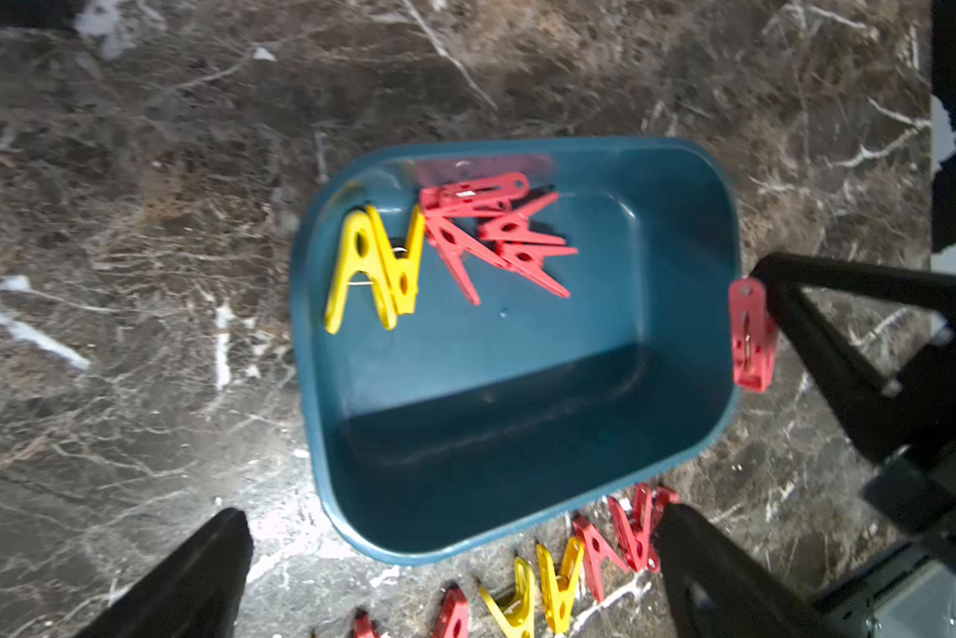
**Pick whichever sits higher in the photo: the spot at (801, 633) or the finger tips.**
The finger tips.

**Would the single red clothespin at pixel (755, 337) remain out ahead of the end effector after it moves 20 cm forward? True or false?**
False.

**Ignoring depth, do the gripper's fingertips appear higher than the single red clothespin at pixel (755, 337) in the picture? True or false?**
False.

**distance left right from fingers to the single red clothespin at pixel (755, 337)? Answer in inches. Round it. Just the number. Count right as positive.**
6

